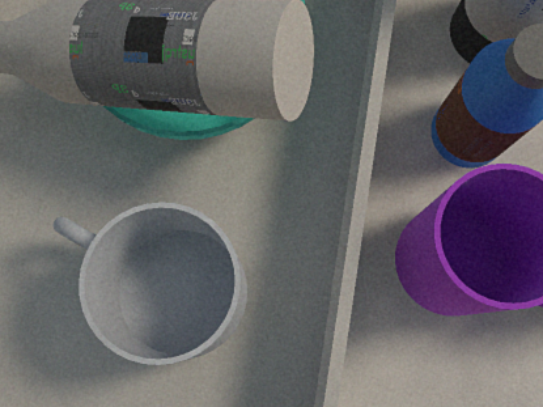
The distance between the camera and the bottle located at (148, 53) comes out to thirty-three centimetres.
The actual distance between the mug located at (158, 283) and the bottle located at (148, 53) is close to seventeen centimetres.
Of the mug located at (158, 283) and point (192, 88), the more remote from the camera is the mug located at (158, 283).
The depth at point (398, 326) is forty-three centimetres.
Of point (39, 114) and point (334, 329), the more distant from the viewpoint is point (39, 114).
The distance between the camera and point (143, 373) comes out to forty-three centimetres.
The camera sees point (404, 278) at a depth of forty-two centimetres.
